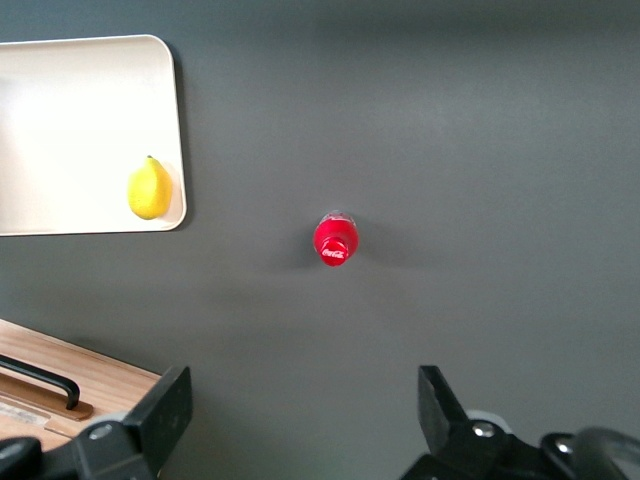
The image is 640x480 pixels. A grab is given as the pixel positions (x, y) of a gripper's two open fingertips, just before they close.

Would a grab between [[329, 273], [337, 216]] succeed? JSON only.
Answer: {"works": true}

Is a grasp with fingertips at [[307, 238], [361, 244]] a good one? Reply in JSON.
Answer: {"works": true}

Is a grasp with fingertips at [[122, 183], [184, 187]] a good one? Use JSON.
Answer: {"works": true}

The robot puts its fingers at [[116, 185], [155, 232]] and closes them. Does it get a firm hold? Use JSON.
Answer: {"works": false, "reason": "slips"}

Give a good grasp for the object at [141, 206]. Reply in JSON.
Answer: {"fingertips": [[137, 160], [169, 219]]}

